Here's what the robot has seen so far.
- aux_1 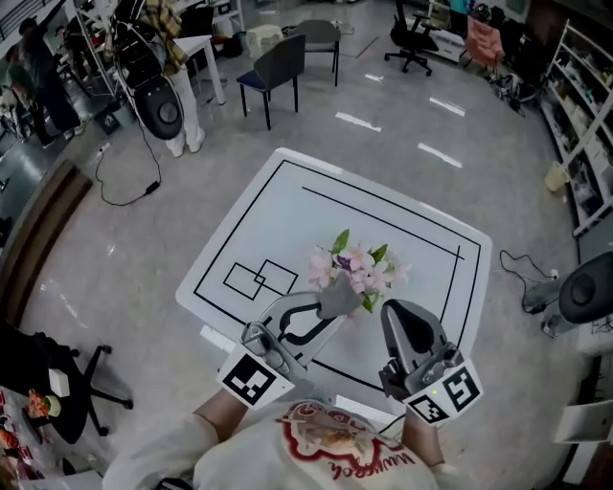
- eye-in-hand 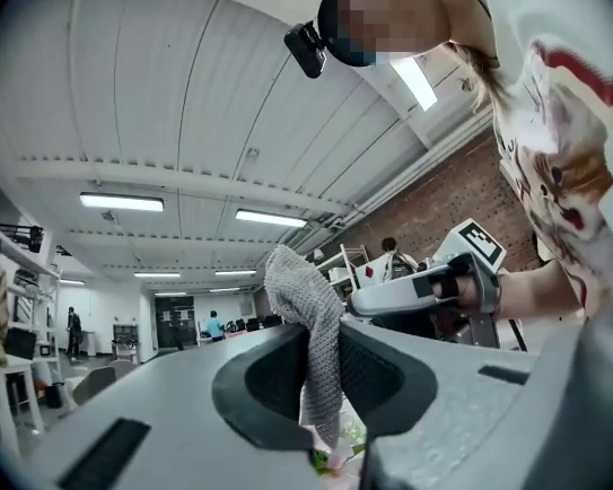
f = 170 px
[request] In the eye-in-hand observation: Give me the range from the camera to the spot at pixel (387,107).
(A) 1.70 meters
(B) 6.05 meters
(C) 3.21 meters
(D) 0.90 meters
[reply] A
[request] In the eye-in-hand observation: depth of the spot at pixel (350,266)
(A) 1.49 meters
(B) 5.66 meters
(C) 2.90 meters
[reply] C
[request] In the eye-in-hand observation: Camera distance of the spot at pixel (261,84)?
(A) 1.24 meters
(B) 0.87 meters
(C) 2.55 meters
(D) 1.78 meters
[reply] A
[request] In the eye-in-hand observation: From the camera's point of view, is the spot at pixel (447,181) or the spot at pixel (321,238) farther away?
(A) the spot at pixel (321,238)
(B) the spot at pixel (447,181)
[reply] A
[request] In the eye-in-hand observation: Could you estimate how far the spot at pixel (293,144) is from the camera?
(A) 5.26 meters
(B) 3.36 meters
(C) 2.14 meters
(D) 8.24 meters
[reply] C
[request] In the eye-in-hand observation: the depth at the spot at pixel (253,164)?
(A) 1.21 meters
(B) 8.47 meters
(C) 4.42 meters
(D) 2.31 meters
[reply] D
